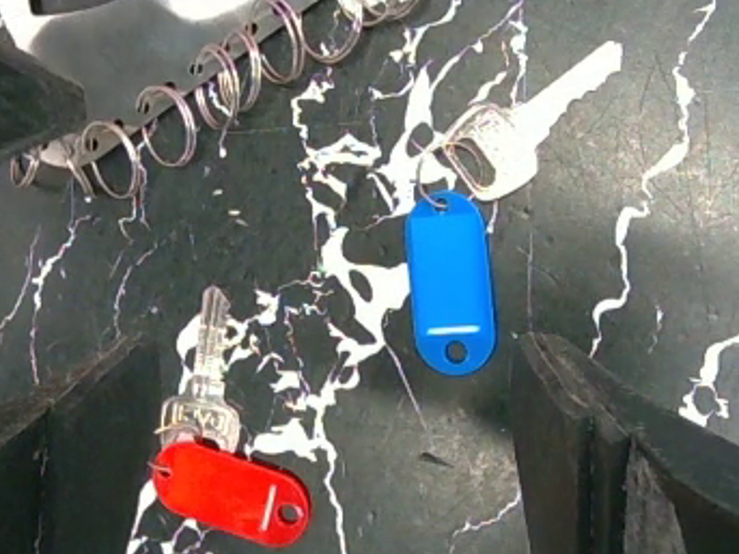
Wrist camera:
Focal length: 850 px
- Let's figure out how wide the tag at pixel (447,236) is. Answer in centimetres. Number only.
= 2.1
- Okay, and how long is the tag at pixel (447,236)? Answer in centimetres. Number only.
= 4.9
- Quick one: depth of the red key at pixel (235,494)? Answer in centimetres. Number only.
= 24.3
